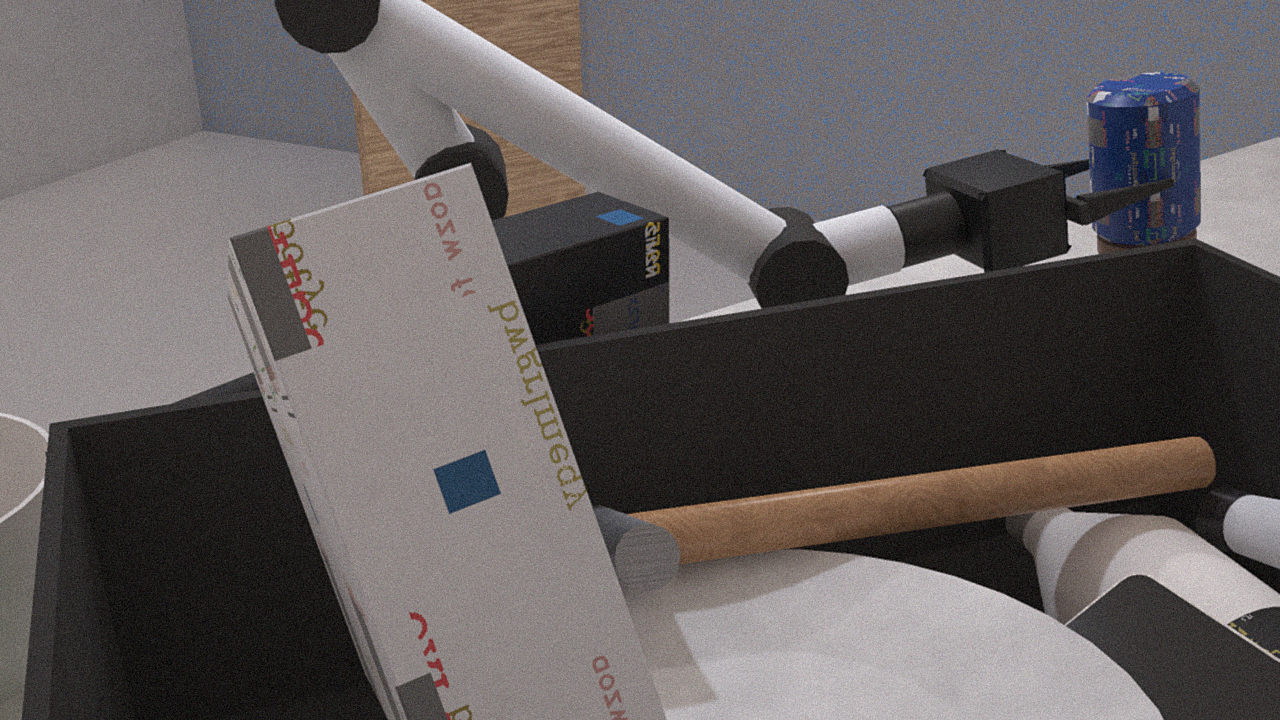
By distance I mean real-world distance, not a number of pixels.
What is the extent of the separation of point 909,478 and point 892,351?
0.10 m

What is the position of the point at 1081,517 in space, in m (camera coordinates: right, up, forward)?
(0.221, -0.079, 0.654)

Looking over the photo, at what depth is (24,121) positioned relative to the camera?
12.604 feet

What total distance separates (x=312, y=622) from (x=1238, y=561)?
1.659 feet

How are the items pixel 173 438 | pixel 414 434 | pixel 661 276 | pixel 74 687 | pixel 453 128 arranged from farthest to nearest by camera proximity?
pixel 453 128 > pixel 661 276 > pixel 173 438 > pixel 74 687 > pixel 414 434

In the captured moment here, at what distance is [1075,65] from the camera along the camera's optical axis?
309.8 cm

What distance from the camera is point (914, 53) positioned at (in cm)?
326.1

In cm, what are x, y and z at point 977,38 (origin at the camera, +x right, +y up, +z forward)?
(82.1, 78.2, 317.7)

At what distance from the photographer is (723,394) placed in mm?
658

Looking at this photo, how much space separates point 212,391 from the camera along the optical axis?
2.339 feet

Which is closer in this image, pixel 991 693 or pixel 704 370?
pixel 991 693

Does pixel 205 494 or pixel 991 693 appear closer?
pixel 991 693

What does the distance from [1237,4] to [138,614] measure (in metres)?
2.92

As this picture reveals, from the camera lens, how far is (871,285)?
112.7cm

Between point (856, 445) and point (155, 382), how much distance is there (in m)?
2.30

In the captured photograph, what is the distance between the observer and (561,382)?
62.3 centimetres

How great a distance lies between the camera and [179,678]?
0.62m
